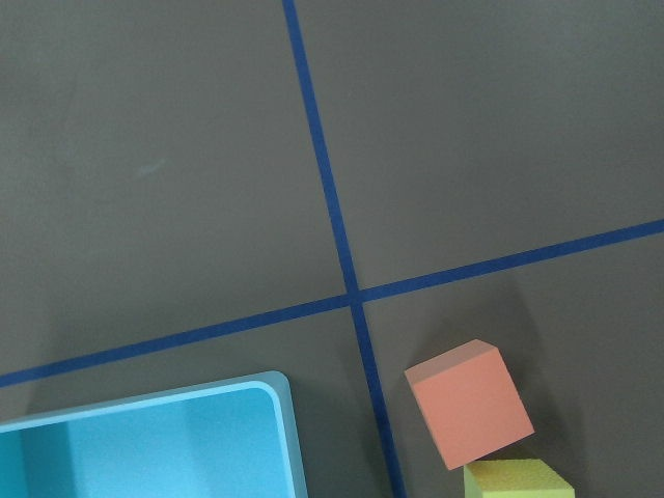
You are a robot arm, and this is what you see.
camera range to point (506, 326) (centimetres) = 40
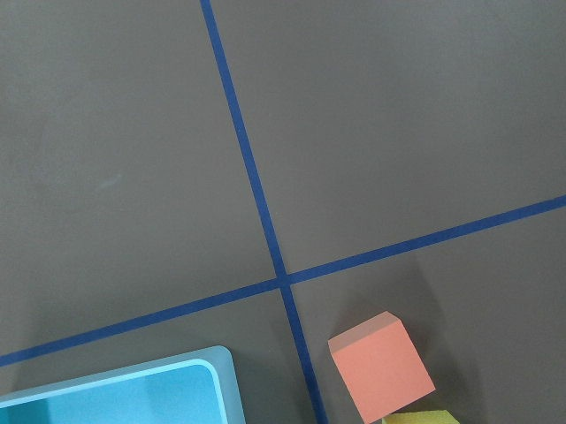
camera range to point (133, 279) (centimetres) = 41
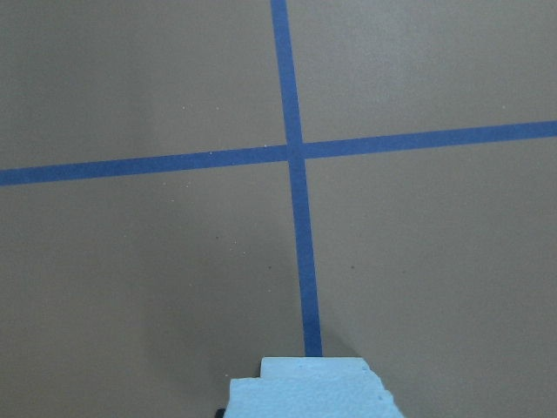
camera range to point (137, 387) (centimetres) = 23
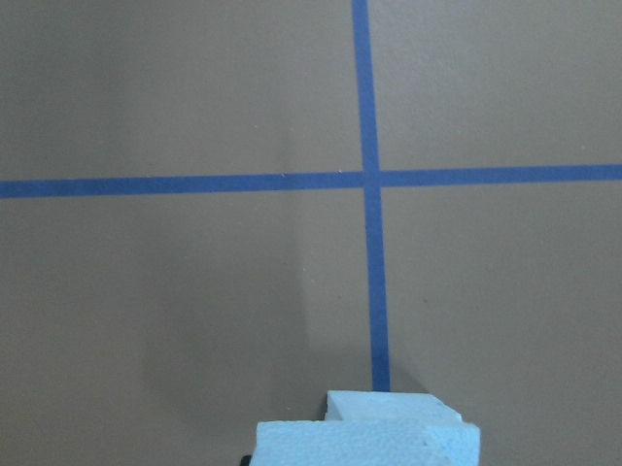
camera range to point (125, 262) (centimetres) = 24
